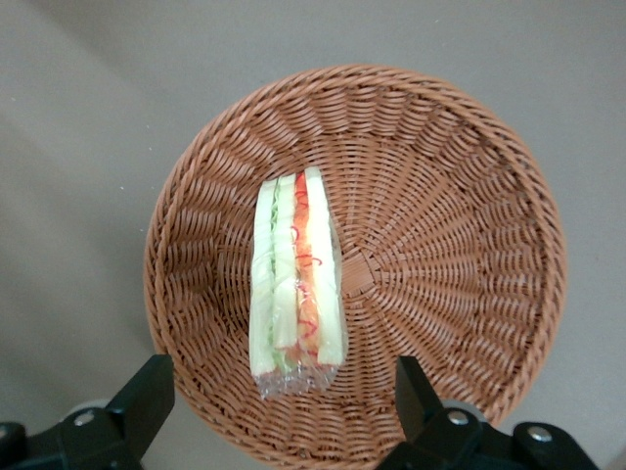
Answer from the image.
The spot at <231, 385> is 3 centimetres above the tabletop.
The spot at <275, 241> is 7 centimetres above the tabletop.
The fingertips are 15 centimetres off the tabletop.
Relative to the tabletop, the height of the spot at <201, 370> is 4 centimetres.
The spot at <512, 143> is 6 centimetres above the tabletop.
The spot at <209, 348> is 3 centimetres above the tabletop.
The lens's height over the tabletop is 31 centimetres.
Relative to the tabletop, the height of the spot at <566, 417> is 0 centimetres.
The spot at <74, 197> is 0 centimetres above the tabletop.
